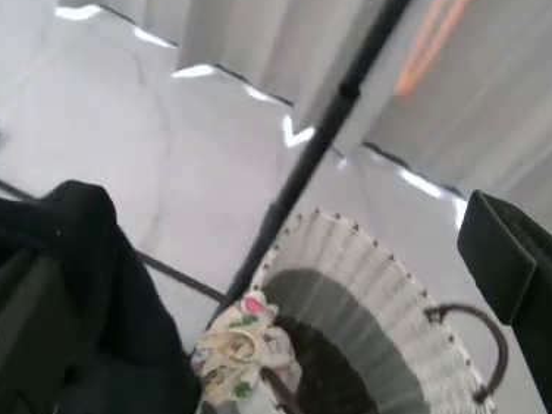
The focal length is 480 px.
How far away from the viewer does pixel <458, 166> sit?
1.46 metres.

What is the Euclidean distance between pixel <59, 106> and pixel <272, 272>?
0.85 metres.

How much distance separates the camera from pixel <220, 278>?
1.15 metres.

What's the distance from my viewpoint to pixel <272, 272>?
0.79 metres.

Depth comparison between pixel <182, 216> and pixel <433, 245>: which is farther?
Pixel <433, 245>.

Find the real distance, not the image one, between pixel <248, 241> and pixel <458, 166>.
0.69 metres.

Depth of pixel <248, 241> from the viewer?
1.23 metres.

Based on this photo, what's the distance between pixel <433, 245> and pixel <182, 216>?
0.75 metres.

